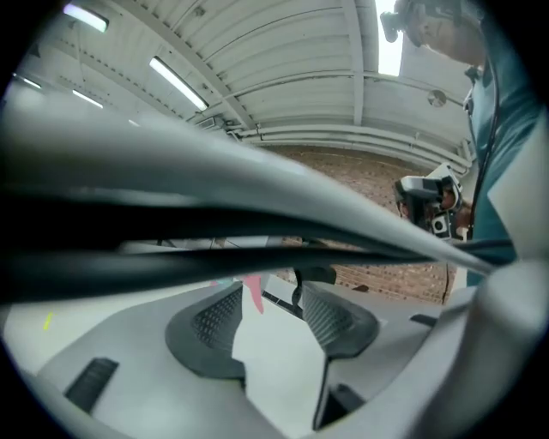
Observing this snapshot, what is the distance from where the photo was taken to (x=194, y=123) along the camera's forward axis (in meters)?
2.530

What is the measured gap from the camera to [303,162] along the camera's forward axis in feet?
6.447

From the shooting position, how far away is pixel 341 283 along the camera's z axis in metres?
1.446

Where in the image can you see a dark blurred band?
(172,257)
